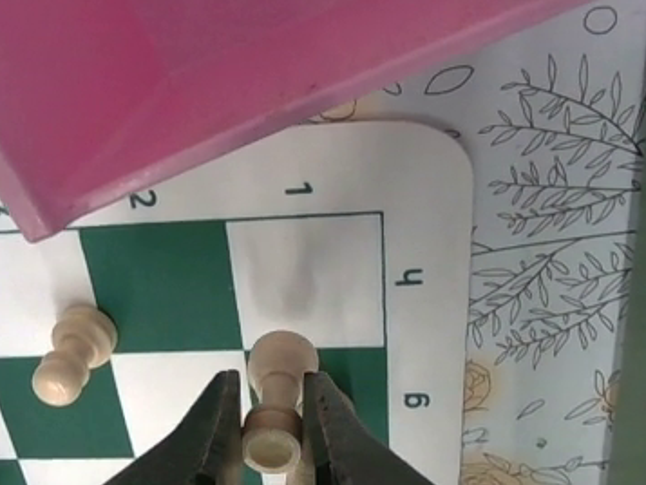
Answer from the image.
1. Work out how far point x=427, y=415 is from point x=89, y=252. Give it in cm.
That's roughly 10.0 centimetres.
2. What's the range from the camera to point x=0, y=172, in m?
Point x=0, y=172 sits about 0.086 metres away.
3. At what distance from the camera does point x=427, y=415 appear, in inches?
Approximately 7.6 inches.
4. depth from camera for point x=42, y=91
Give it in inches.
It's about 3.9 inches away.
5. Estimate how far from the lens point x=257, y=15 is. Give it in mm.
148 millimetres, roughly.
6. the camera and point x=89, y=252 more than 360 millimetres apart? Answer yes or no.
no
